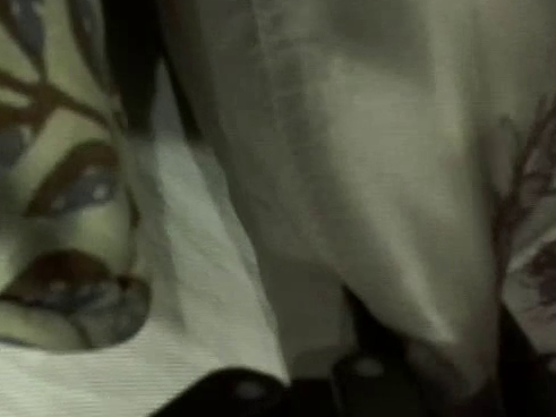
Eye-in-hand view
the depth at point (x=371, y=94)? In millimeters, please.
138 millimeters.

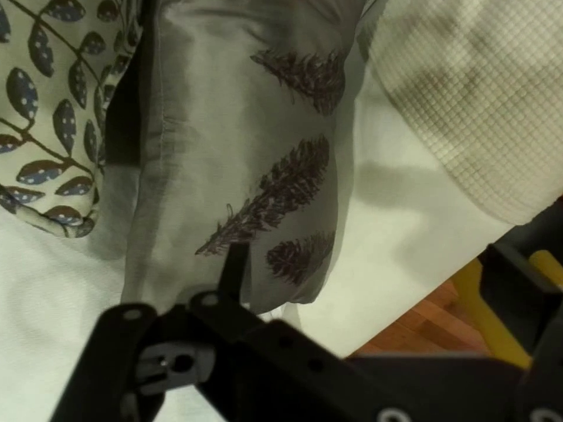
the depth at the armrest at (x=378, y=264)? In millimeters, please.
441 millimeters.

